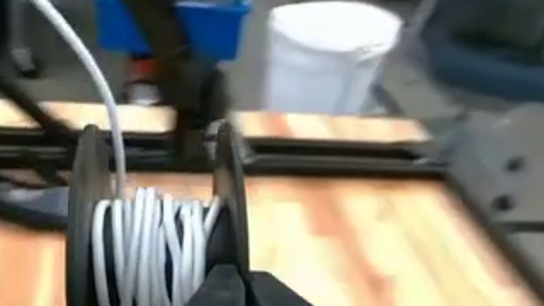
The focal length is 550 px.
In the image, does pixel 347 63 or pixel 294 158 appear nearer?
pixel 294 158

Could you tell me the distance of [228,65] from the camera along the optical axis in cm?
295.2

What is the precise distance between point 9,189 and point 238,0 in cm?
170.0

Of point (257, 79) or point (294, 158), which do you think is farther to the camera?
point (257, 79)

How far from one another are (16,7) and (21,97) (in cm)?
201.4

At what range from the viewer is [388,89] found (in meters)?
3.07

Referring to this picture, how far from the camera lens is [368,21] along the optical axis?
1974 millimetres

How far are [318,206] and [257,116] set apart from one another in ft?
0.74

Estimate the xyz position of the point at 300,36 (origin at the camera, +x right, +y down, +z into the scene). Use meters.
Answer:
(0.080, -0.368, 1.822)

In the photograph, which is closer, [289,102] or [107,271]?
[107,271]

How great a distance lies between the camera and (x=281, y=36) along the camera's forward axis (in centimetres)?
184.2

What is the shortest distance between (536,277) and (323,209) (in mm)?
248

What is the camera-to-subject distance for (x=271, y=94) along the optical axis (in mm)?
1991

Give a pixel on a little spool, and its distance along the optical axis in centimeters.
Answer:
[153,255], 11.6 centimeters

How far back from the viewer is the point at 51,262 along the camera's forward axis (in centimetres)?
53.5

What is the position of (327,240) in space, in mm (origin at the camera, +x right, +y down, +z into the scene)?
(63, 104, 662)

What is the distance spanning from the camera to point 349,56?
6.017 feet

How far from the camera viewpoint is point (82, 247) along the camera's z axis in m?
0.11
